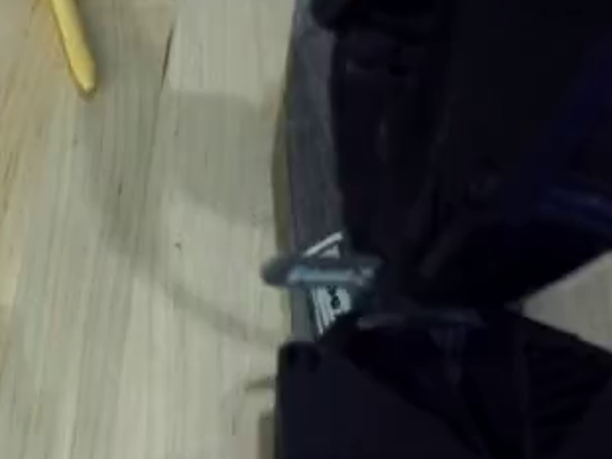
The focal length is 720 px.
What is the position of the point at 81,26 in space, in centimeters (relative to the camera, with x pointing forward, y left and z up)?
(32.0, 10.1, 9.1)

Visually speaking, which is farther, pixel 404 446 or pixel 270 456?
pixel 270 456

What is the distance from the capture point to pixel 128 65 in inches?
12.52

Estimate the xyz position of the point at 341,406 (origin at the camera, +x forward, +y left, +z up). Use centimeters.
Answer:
(14.0, -0.7, -3.5)

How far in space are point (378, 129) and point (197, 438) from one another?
0.15 m

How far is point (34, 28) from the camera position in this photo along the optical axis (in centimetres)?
32.5

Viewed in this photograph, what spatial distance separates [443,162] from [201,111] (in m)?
0.22

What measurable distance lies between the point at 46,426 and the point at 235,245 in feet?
0.32

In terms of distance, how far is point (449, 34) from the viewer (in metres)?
0.11

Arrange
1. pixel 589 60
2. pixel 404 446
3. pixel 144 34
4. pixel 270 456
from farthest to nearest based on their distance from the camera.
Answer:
pixel 144 34 > pixel 270 456 > pixel 404 446 > pixel 589 60

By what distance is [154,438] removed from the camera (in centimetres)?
25.1

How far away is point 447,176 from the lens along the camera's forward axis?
0.343 ft

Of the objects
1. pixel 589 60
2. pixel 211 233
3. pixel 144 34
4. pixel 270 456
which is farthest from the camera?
pixel 144 34

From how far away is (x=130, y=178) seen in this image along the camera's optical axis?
294 millimetres

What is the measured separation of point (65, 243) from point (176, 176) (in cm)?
5.2

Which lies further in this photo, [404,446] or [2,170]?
[2,170]

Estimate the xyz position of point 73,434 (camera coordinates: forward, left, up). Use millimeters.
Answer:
(250, 84, -74)

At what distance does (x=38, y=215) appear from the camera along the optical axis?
286 mm

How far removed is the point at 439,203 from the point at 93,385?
17.7 cm

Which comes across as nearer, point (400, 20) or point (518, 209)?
point (518, 209)

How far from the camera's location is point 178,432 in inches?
9.92

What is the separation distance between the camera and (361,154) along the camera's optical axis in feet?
0.51
